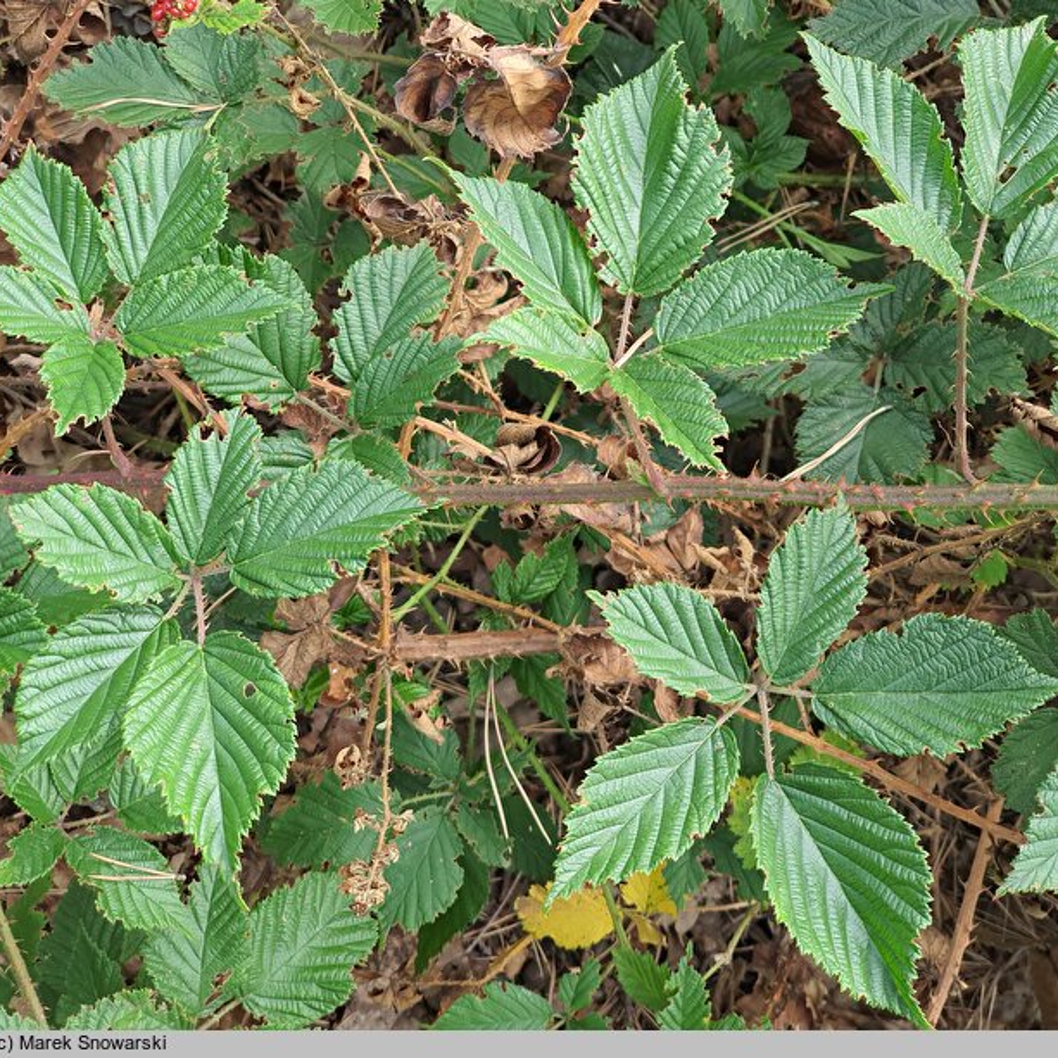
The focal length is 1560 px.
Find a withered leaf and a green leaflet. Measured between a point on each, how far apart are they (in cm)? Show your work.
Withered leaf: pixel (516, 104), depth ≈ 48.0 cm
Green leaflet: pixel (929, 687), depth ≈ 49.3 cm
Difference across the image ≈ 22.3 cm
Depth difference = 49.3 - 48.0 = 1.3 cm
Total distance = sqrt(difference across the image^2 + depth difference^2) = sqrt(22.3^2 + 1.3^2) = 22.3 cm
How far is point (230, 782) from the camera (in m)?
0.447
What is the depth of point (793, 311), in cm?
47.5
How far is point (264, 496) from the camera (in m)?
0.467
